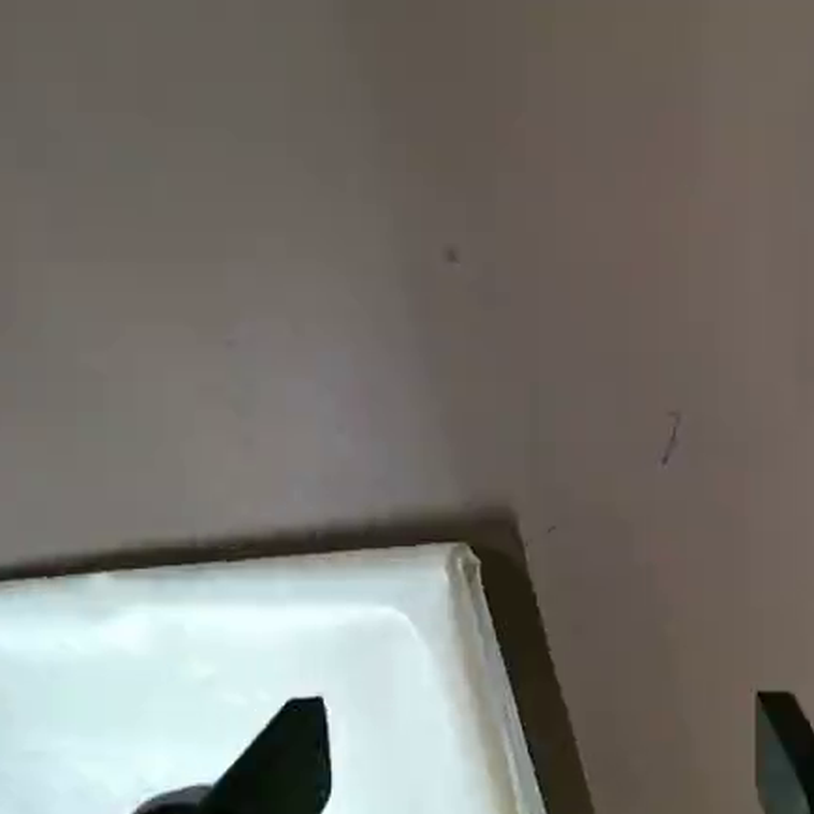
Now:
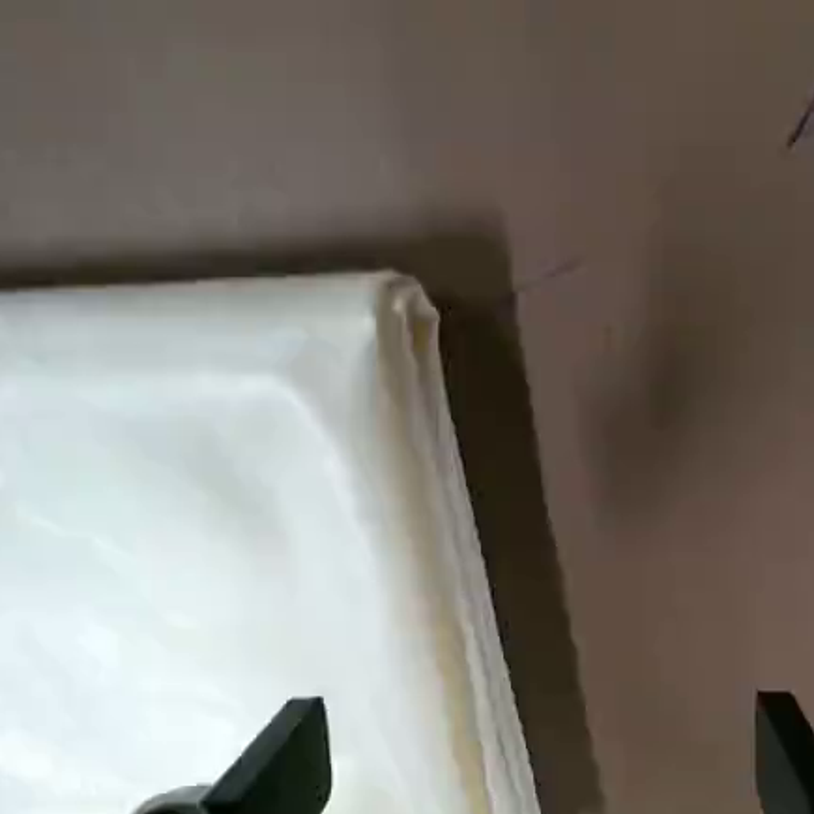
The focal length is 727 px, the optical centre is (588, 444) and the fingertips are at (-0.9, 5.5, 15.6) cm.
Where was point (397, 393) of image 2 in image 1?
[461, 609]
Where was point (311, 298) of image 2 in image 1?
[403, 559]
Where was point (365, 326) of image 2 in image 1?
[441, 573]
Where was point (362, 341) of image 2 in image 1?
[439, 581]
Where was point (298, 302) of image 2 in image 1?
[394, 561]
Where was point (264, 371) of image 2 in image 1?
[374, 600]
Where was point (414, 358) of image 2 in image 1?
[468, 587]
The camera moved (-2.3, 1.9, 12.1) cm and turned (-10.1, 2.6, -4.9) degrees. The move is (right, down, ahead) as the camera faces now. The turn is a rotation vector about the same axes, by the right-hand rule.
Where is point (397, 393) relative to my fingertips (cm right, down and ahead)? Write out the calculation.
In image 1: (461, 609)
Lens distortion: small
Corrected for the turn = (461, 609) rotated by (10.1, -2.6, 4.9) degrees = (422, 467)
Disparity in y = 467 − 393 = 74 px
Pixels from centre = 467 − 444 = 23 px
Depth = (focal length × move down − pixels from centre × move ahead) ÷ disparity = (727 × 1.9 − 23 × 12.1) ÷ 74 = (1381.3 − 278.3) ÷ 74 = 1103 ÷ 74 = 14.9 cm
Right of the camera = (x − centre x) × depth ÷ focal length = (397 − 588) × 14.9 ÷ 727 = -3.9 cm
Down from the camera = (y − centre y) × depth ÷ focal length = (393 − 444) × 14.9 ÷ 727 = -1.0 cm
Offset = (right, down, depth) − fingertips = (-3.9, -1.0, 14.9) − (-0.9, 5.5, 15.6) = (-3.0, -6.5, -0.7) cm
Between the fingers? no
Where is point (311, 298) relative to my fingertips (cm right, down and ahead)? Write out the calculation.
In image 1: (403, 559)
Lens distortion: small
Corrected for the turn = (403, 559) rotated by (10.1, -2.6, 4.9) degrees = (366, 413)
Disparity in y = 413 − 298 = 115 px
Pixels from centre = 413 − 444 = -31 px
Depth = (focal length × move down − pixels from centre × move ahead) ÷ disparity = (727 × 1.9 − (-31) × 12.1) ÷ 115 = (1381.3 − (-375.1)) ÷ 115 = 1756.4 ÷ 115 = 15.3 cm
Right of the camera = (x − centre x) × depth ÷ focal length = (311 − 588) × 15.3 ÷ 727 = -5.8 cm
Down from the camera = (y − centre y) × depth ÷ focal length = (298 − 444) × 15.3 ÷ 727 = -3.1 cm
Offset = (right, down, depth) − fingertips = (-5.8, -3.1, 15.3) − (-0.9, 5.5, 15.6) = (-4.9, -8.6, -0.3) cm
Between the fingers? no
